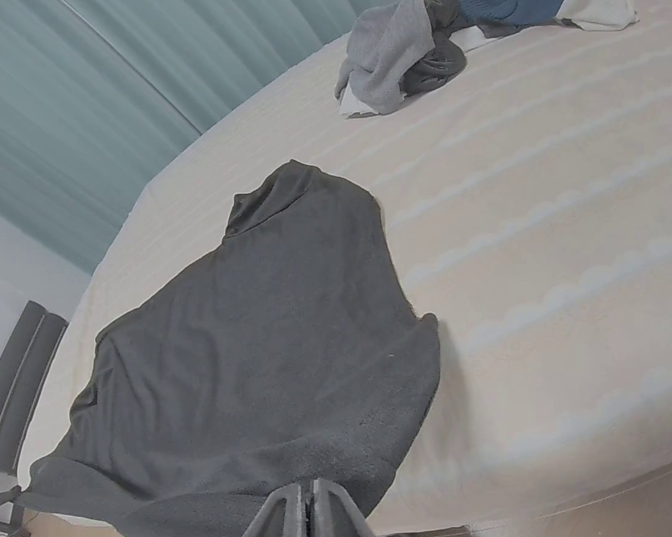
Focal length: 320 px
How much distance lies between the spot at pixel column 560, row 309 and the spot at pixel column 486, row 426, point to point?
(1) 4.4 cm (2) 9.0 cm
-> (2) 9.0 cm
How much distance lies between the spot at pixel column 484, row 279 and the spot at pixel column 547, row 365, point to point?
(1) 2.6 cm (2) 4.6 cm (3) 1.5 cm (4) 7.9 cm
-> (4) 7.9 cm
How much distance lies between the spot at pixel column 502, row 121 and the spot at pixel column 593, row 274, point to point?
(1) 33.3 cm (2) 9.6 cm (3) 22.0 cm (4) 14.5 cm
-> (3) 22.0 cm
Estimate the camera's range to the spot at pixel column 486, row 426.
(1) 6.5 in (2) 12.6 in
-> (1) 6.5 in
